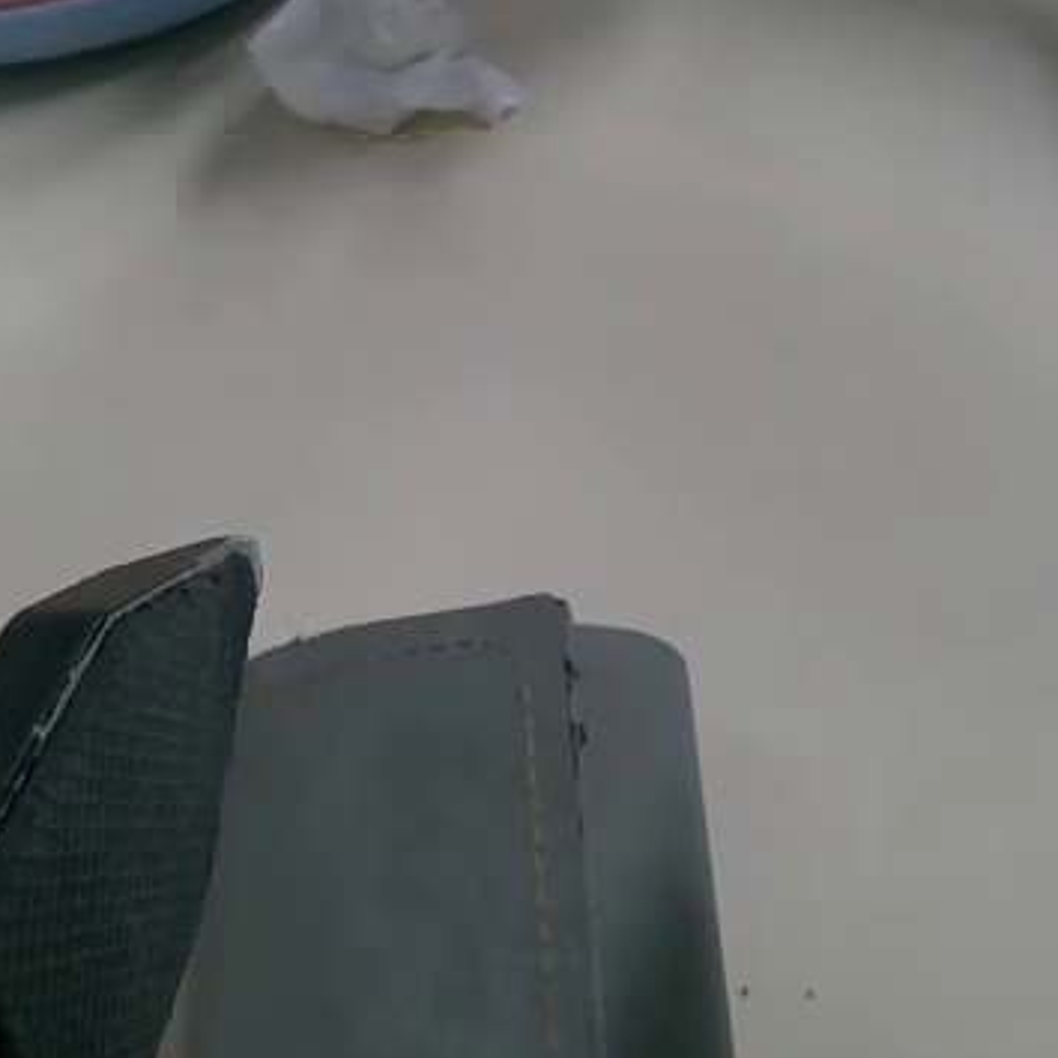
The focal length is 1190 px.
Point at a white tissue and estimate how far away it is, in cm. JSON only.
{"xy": [357, 58], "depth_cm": 26.8}
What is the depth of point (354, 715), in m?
0.143
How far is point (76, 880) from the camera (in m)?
0.066
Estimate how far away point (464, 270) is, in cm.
23.6
